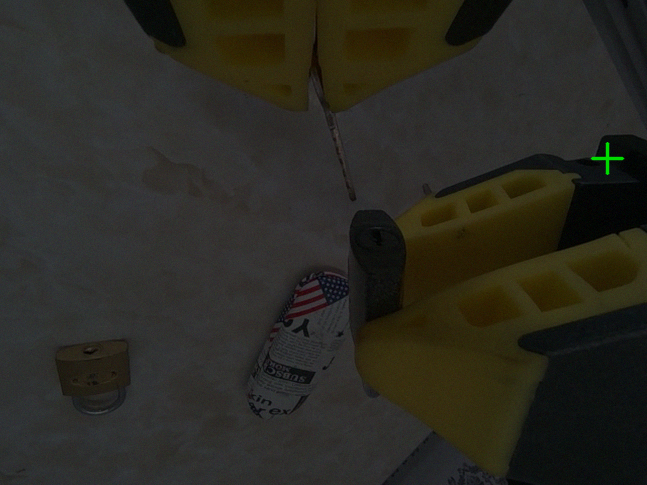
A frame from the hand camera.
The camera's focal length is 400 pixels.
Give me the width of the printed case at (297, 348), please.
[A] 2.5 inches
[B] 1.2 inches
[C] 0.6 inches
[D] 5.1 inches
A
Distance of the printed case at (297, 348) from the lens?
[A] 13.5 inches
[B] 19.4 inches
A
